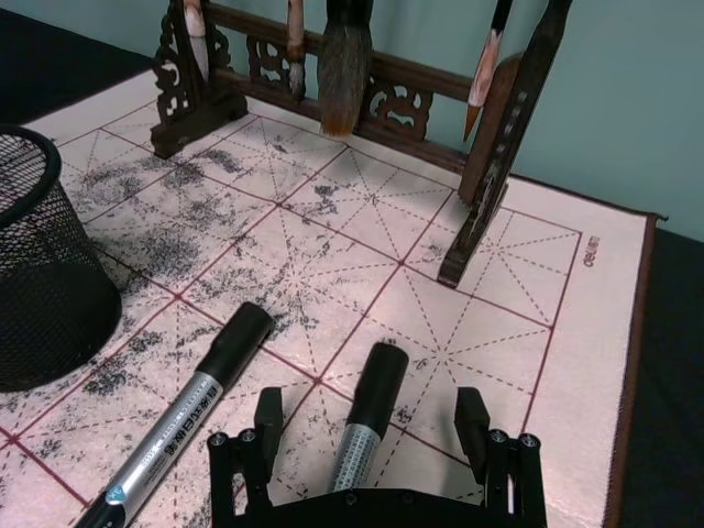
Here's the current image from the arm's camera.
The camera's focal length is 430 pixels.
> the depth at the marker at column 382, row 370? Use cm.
21.4 centimeters
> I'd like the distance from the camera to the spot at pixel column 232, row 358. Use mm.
219 millimeters
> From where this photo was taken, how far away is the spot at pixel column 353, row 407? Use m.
0.206 meters
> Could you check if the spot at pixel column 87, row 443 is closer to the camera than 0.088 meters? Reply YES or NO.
NO
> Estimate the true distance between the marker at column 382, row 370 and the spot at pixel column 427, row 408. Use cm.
3.3 centimeters
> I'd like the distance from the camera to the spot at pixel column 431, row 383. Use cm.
23.2 centimeters
